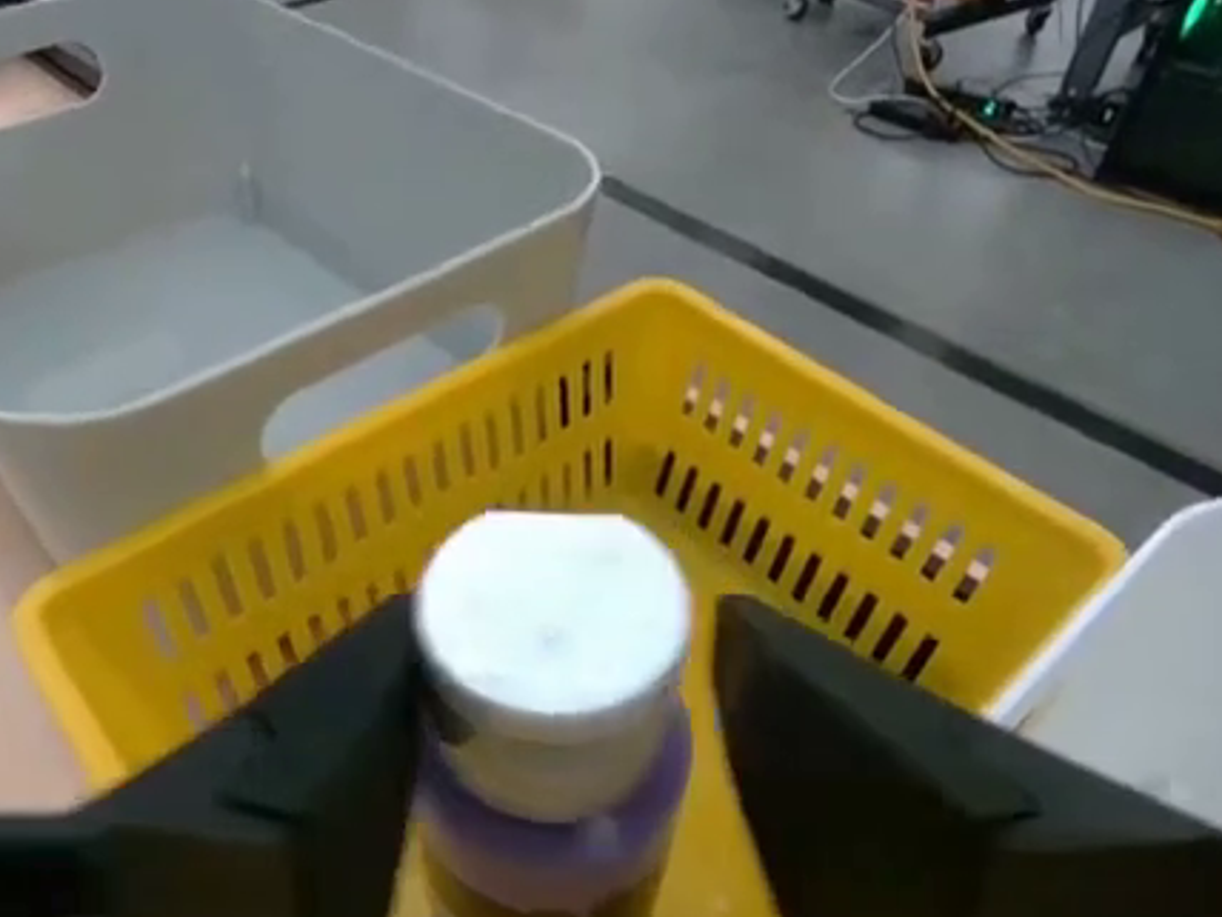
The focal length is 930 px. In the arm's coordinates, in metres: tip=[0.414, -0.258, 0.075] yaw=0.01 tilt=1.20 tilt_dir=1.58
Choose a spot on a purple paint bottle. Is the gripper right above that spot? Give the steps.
Purple paint bottle: at (549, 704)
Spot straight below the gripper: (575, 628)
Gap right in the image ≈ -0.005 m
Gap up in the image ≈ -0.022 m
Image right, in the arm's axes = (cos(yaw), sin(yaw)) = (cos(0.01), sin(0.01)) = (1.000, 0.010)
Image up, in the arm's axes = (-sin(yaw), cos(yaw)) = (-0.010, 1.000)
Move = gap right × image right + gap up × image up = -0.005 × (1.000, 0.010) + (-0.022) × (-0.010, 1.000) = (-0.005, -0.022) m
Goal = tip + move = (0.414, -0.258) + (-0.005, -0.022) = (0.409, -0.280) m
Length of the move = √((-0.005)² + (-0.022)²) = 0.023 m
Lined up (within 0.02 m)? 0.023 ≥ 0.02, so no
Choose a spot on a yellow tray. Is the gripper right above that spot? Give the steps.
Yellow tray: at (857, 567)
Spot straight below the gripper: (575, 628)
Gap right in the image ≈ 0.067 m
Gap up in the image ≈ 0.063 m
Image right, in the arm's axes = (cos(yaw), sin(yaw)) = (cos(0.01), sin(0.01)) = (1.000, 0.010)
Image up, in the arm's axes = (-sin(yaw), cos(yaw)) = (-0.010, 1.000)
Move = gap right × image right + gap up × image up = 0.067 × (1.000, 0.010) + 0.063 × (-0.010, 1.000) = (0.066, 0.064) m
Goal = tip + move = (0.414, -0.258) + (0.066, 0.064) = (0.480, -0.194) m
Length of the move = √(0.066² + 0.064²) = 0.092 m
Lined up (within 0.02 m)? 0.092 ≥ 0.02, so no
